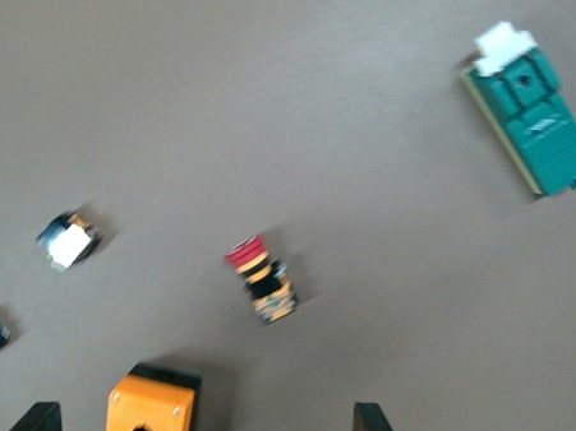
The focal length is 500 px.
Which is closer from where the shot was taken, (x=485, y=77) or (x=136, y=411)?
(x=485, y=77)

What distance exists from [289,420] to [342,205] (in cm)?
22.1

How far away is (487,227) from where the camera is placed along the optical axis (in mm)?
442

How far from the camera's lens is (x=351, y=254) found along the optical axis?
1.494 ft

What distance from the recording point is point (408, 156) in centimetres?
44.0

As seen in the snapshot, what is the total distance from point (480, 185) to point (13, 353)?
496mm

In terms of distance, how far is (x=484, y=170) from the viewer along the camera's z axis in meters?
0.44

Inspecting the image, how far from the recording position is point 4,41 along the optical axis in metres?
0.46

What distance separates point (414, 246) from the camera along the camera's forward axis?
0.45 m

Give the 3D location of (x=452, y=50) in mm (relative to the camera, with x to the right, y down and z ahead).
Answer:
(134, -135, 426)

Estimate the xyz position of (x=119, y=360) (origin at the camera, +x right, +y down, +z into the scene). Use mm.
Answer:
(-175, 150, 492)

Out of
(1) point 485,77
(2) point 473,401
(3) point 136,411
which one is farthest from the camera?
(2) point 473,401

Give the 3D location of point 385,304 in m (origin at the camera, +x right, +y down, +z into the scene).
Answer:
(0.089, 0.082, 0.459)

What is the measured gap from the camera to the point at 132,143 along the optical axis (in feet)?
1.51

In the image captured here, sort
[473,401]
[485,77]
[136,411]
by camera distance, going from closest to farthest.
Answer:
[485,77] < [136,411] < [473,401]

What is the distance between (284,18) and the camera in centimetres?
43.4

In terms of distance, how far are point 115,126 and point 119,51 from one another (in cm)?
6.7

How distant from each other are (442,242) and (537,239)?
7.8 cm

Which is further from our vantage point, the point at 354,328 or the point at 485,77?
the point at 354,328

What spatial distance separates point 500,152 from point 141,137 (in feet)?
1.04

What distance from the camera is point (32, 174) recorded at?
0.47m

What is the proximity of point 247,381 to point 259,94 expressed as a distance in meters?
0.28

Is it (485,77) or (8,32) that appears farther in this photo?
(8,32)
